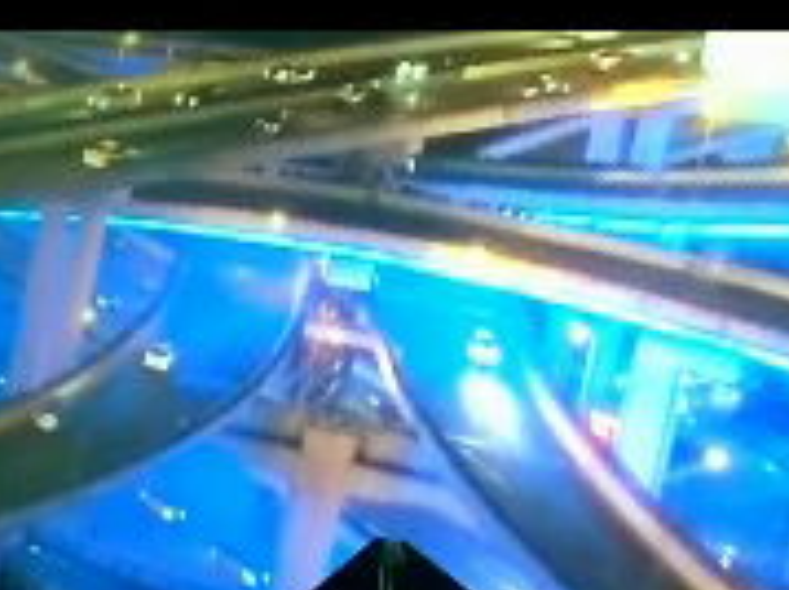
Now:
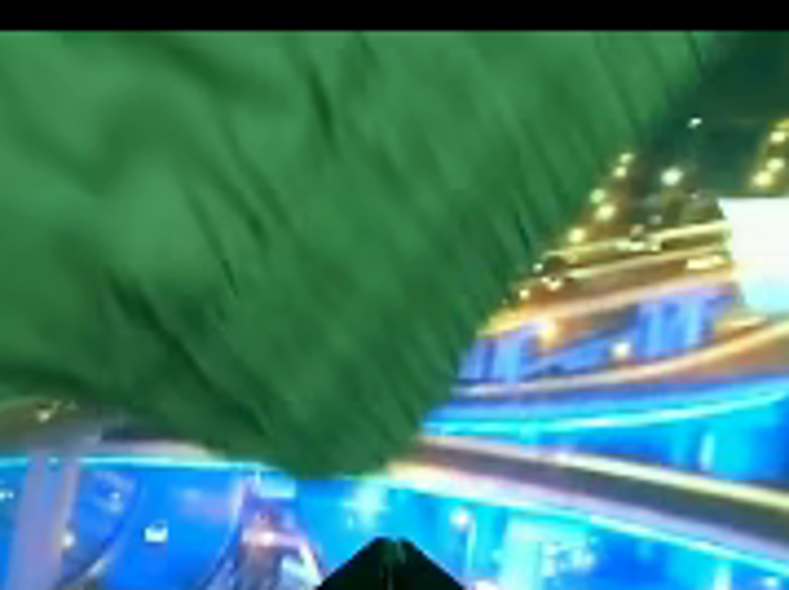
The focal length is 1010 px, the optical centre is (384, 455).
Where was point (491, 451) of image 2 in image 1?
[618, 254]
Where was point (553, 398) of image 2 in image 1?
[708, 195]
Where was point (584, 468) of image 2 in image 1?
[740, 286]
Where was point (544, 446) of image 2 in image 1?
[692, 254]
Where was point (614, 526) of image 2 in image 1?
[774, 360]
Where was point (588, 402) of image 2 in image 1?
[750, 200]
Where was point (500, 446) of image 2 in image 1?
[629, 249]
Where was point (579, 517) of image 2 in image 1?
[730, 345]
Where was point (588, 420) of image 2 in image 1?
[748, 223]
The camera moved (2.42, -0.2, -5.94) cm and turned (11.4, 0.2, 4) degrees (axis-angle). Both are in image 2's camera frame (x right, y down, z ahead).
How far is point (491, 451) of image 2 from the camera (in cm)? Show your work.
Match in image 1: (618, 254)
Lens distortion: small
Without the rotation = (618, 254) rotated by (-11.4, -0.2, -4) degrees = (602, 442)
Disparity in x = 602 − 491 = 111 px
Pixels from centre = 602 − 384 = 218 px
Depth = (focal length × move right − pixels from centre × move ahead) ÷ disparity = (1010 × 2.42 − 218 × (-5.94)) ÷ 111 = (2444.2 − (-1294.92)) ÷ 111 = 3739.12 ÷ 111 = 33.7 cm
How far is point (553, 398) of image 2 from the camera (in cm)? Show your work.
Match in image 1: (708, 195)
Lens distortion: small
Without the rotation = (708, 195) rotated by (-11.4, -0.2, -4) degrees = (682, 381)
Disparity in x = 682 − 553 = 129 px
Pixels from centre = 682 − 384 = 298 px
Depth = (focal length × move right − pixels from centre × move ahead) ÷ disparity = (1010 × 2.42 − 298 × (-5.94)) ÷ 129 = (2444.2 − (-1770.12)) ÷ 129 = 4214.32 ÷ 129 = 32.7 cm
